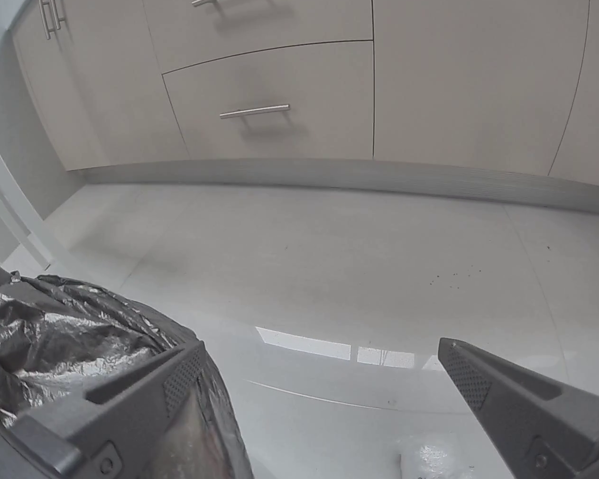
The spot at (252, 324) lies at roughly 36.4 centimeters from the camera.
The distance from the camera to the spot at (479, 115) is 32.6 centimeters.
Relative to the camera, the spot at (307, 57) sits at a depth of 35.1 centimeters.
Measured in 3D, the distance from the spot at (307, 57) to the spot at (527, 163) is 46.2 centimeters.
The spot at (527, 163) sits 34.5 centimeters from the camera.
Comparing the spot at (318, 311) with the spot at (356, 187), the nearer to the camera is the spot at (318, 311).
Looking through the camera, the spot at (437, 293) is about 34.7 centimeters away.
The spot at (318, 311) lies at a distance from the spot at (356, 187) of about 33.3 centimeters.
